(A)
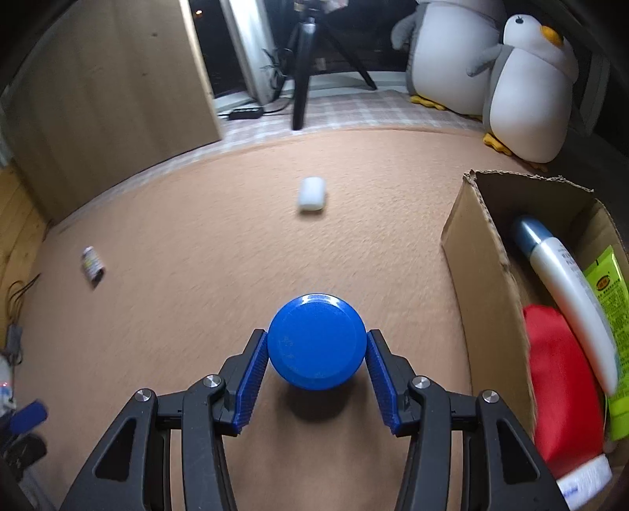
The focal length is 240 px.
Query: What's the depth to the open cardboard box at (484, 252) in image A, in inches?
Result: 3.9 in
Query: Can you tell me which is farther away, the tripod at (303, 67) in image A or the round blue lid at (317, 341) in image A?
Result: The tripod
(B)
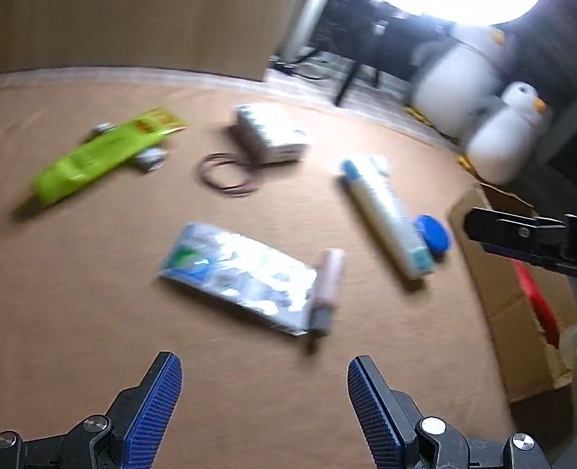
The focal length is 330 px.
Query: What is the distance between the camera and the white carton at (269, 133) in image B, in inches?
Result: 12.7 in
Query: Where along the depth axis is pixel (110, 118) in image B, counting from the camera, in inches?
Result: 11.9 in
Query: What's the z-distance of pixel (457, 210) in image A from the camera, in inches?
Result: 5.0 in
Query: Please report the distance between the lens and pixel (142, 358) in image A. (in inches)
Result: 6.1 in
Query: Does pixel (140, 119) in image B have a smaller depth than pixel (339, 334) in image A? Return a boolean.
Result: False
